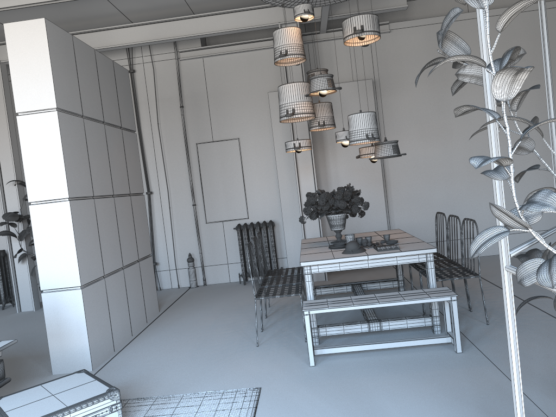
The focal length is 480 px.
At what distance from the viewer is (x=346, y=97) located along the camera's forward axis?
7586mm

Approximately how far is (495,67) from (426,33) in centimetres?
694

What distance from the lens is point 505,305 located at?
1.69 meters

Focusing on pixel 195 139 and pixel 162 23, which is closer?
pixel 162 23

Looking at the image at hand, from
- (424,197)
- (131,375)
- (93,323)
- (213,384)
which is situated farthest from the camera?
(424,197)

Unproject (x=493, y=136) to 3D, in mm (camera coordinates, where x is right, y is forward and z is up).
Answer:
(736, 1646, 246)

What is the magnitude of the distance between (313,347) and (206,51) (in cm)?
546

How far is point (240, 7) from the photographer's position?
24.6ft

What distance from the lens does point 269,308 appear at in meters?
6.01

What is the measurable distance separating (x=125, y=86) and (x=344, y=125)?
3350 mm

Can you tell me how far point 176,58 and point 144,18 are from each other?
75 centimetres

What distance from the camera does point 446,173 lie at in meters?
7.72

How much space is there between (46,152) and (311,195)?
2757mm

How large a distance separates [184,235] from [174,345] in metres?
3.24

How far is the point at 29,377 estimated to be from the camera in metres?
4.49

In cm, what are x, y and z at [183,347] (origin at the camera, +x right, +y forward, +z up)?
(-95, 485, -140)

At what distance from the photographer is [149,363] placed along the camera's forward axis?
14.7ft

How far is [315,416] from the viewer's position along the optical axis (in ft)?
10.2

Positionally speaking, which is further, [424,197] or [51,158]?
[424,197]

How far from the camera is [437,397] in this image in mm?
3176

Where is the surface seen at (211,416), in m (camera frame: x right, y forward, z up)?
(-0.45, 3.28, -1.42)

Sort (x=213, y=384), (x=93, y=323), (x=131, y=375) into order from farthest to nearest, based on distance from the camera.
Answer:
(x=93, y=323) > (x=131, y=375) > (x=213, y=384)

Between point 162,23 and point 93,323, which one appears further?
point 162,23
